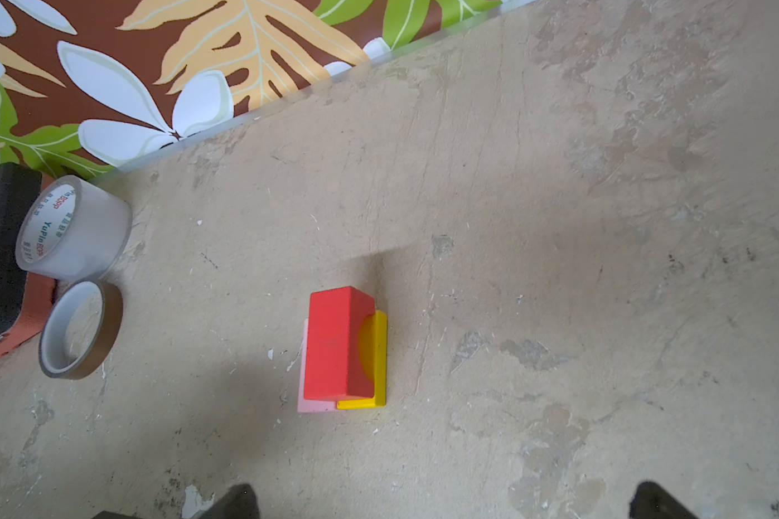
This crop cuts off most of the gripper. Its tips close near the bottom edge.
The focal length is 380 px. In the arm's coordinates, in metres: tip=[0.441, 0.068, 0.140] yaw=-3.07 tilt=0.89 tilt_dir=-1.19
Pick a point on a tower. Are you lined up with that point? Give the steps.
Tower: pixel (342, 347)
Where the gripper would land if lowered straight down: (521, 473)
Error right in the picture ≈ -0.089 m
Error up in the picture ≈ 0.063 m
Picture right, in the arm's axes = (cos(yaw), sin(yaw)) = (cos(-3.07), sin(-3.07)) = (-0.997, -0.072)
Picture up, in the arm's axes = (-sin(yaw), cos(yaw)) = (0.072, -0.997)
Move = error right × picture right + error up × picture up = -0.089 × (-0.997, -0.072) + 0.063 × (0.072, -0.997) = (0.093, -0.056) m
Target = tip + move = (0.441, 0.068) + (0.093, -0.056) = (0.534, 0.012) m
Distance to move = √(0.093² + (-0.056)²) = 0.109 m
Lined up (within 0.02 m)? 0.109 ≥ 0.02, so no
